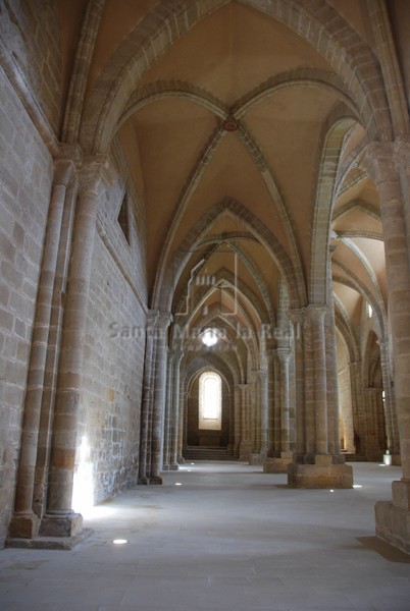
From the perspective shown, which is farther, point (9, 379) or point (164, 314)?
point (164, 314)

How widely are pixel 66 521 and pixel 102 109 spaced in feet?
17.7

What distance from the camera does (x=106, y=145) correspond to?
7160 mm

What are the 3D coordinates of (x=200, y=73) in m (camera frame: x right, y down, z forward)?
(-0.09, -4.73, 10.26)

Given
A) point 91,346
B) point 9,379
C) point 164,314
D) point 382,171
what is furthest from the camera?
point 164,314

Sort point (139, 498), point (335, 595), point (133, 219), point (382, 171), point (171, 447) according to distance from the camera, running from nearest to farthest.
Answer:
point (335, 595) < point (382, 171) < point (139, 498) < point (133, 219) < point (171, 447)

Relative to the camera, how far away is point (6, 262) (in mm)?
5148

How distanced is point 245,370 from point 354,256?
12.3 metres

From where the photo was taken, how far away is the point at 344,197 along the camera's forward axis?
53.0ft

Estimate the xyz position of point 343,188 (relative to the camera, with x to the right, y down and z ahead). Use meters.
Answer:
(3.89, -3.29, 14.19)

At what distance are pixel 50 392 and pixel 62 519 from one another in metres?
1.39

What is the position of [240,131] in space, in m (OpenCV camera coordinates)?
(0.83, -4.12, 11.93)

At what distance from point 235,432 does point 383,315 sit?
13378mm

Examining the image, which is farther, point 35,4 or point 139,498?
point 139,498

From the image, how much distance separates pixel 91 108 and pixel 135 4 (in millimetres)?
1814

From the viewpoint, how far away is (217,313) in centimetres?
2870

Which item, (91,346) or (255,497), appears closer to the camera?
(91,346)

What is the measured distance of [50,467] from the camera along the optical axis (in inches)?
226

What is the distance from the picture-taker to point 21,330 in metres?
5.55

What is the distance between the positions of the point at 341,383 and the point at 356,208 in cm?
1829

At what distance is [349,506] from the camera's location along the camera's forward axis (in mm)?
8594

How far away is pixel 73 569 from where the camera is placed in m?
4.32

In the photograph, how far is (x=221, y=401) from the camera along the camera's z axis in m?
36.8
